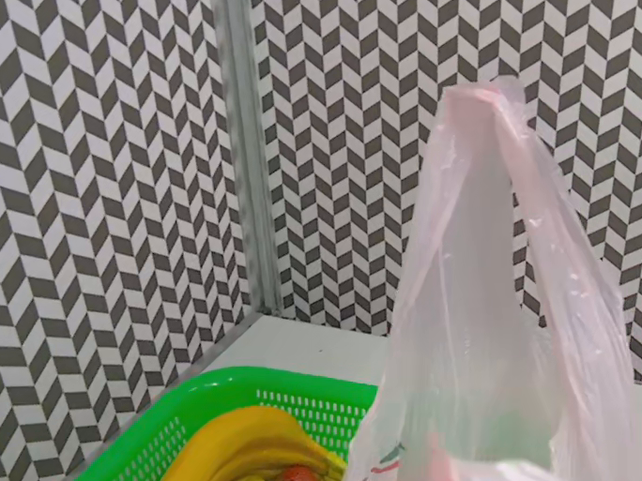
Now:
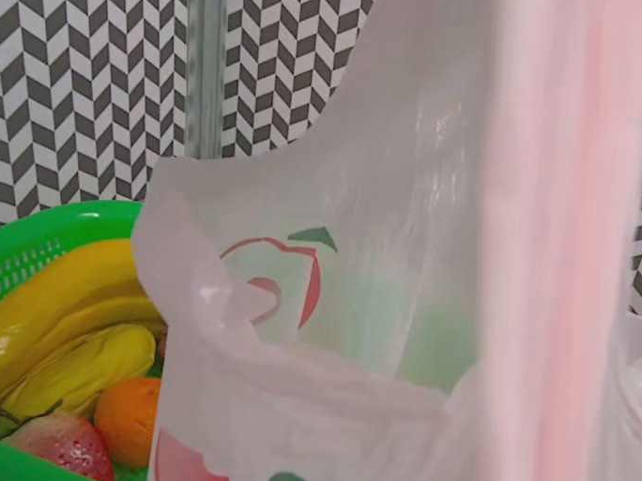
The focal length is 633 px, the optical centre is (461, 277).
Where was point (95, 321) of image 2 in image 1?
out of view
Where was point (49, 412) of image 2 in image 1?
out of view
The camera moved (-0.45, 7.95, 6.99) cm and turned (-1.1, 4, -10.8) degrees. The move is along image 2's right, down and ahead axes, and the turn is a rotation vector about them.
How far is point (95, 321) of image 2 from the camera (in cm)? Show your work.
Same point in image 1: out of view, so can't triangulate
Estimated depth: about 44.4 cm
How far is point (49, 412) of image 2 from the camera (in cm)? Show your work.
Same point in image 1: out of view, so can't triangulate
Estimated depth: about 38.3 cm
